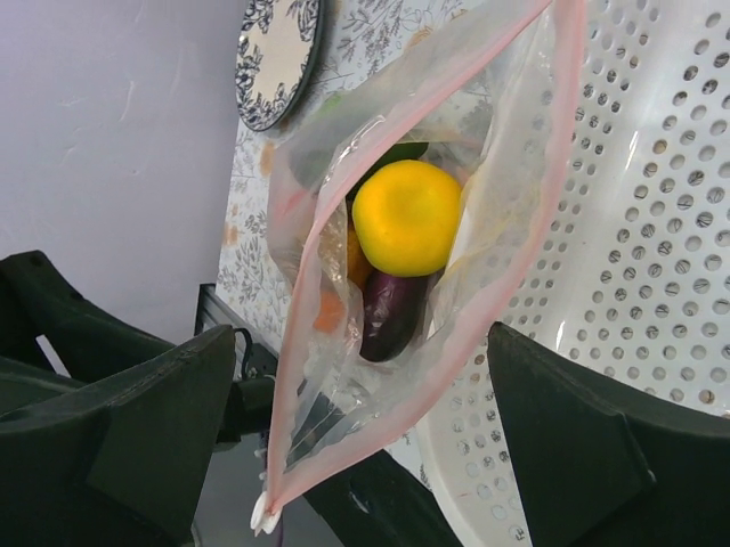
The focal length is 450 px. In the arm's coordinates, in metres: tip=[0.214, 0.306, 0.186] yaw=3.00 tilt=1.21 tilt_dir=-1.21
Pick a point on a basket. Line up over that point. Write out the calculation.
Basket: at (624, 293)
Where the gripper would land: (597, 329)
Offset right in the picture ≈ 0.014 m
Offset up in the picture ≈ 0.020 m
Picture right, in the arm's axes = (cos(yaw), sin(yaw)) = (cos(3.00), sin(3.00)) = (-0.990, 0.141)
Picture up, in the arm's axes = (-sin(yaw), cos(yaw)) = (-0.141, -0.990)
Move = offset right × picture right + offset up × picture up = 0.014 × (-0.990, 0.141) + 0.020 × (-0.141, -0.990) = (-0.017, -0.018) m
Goal = tip + move = (0.214, 0.306) + (-0.017, -0.018) = (0.197, 0.288) m
Length of the move = √((-0.017)² + (-0.018)²) = 0.025 m
Lined up before the move (within 0.02 m)? 0.025 ≥ 0.02, so no
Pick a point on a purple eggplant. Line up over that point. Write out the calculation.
Purple eggplant: at (394, 301)
Where the gripper would land: (597, 329)
Offset right in the picture ≈ -0.121 m
Offset up in the picture ≈ 0.018 m
Picture right, in the arm's axes = (cos(yaw), sin(yaw)) = (cos(3.00), sin(3.00)) = (-0.990, 0.141)
Picture up, in the arm's axes = (-sin(yaw), cos(yaw)) = (-0.141, -0.990)
Move = offset right × picture right + offset up × picture up = -0.121 × (-0.990, 0.141) + 0.018 × (-0.141, -0.990) = (0.117, -0.035) m
Goal = tip + move = (0.214, 0.306) + (0.117, -0.035) = (0.331, 0.271) m
Length of the move = √(0.117² + (-0.035)²) = 0.122 m
Lined up before the move (within 0.02 m)? 0.122 ≥ 0.02, so no
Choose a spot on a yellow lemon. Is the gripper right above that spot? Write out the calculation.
Yellow lemon: at (406, 204)
Where the gripper would land: (597, 329)
Offset right in the picture ≈ -0.076 m
Offset up in the picture ≈ 0.075 m
Picture right, in the arm's axes = (cos(yaw), sin(yaw)) = (cos(3.00), sin(3.00)) = (-0.990, 0.141)
Picture up, in the arm's axes = (-sin(yaw), cos(yaw)) = (-0.141, -0.990)
Move = offset right × picture right + offset up × picture up = -0.076 × (-0.990, 0.141) + 0.075 × (-0.141, -0.990) = (0.065, -0.085) m
Goal = tip + move = (0.214, 0.306) + (0.065, -0.085) = (0.279, 0.221) m
Length of the move = √(0.065² + (-0.085)²) = 0.107 m
Lined up (within 0.02 m)? 0.107 ≥ 0.02, so no
